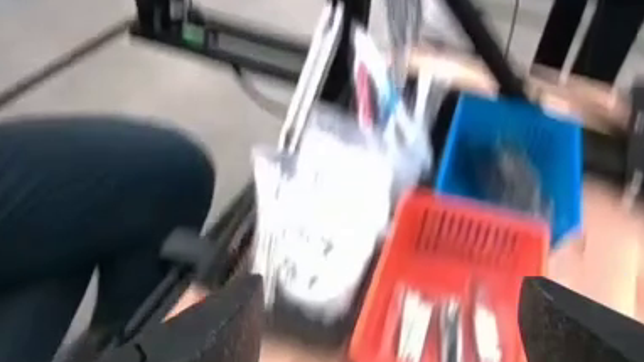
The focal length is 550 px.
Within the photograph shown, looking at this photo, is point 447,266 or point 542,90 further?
point 542,90

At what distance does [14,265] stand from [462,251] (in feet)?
1.70

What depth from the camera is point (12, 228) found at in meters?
0.63

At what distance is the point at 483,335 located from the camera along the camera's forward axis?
376mm

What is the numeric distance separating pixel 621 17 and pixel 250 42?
581mm

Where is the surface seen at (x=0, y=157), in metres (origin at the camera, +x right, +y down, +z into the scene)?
(-0.371, -0.027, 0.643)

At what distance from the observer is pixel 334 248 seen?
0.37 metres

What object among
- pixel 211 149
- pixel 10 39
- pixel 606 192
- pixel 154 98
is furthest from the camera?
pixel 10 39

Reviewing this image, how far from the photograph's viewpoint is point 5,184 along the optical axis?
0.63 metres

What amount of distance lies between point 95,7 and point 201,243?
2.43m

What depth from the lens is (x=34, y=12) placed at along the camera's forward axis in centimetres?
244.8

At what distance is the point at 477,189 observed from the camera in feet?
1.61

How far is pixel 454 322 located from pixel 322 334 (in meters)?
0.10

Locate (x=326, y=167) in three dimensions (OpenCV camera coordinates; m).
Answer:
(0.003, -0.010, 0.410)

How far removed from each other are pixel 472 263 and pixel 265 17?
2286mm

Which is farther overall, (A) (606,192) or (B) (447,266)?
(A) (606,192)

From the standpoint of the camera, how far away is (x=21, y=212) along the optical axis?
630mm

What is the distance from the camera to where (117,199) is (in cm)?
67.2

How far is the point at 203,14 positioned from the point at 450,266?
0.45 m

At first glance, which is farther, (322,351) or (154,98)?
(154,98)

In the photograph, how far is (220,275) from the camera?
0.40m

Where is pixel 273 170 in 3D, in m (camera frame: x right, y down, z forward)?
(-0.035, -0.007, 0.411)

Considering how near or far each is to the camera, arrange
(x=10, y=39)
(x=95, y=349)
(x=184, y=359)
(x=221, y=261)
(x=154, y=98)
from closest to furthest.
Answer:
(x=184, y=359) < (x=95, y=349) < (x=221, y=261) < (x=154, y=98) < (x=10, y=39)
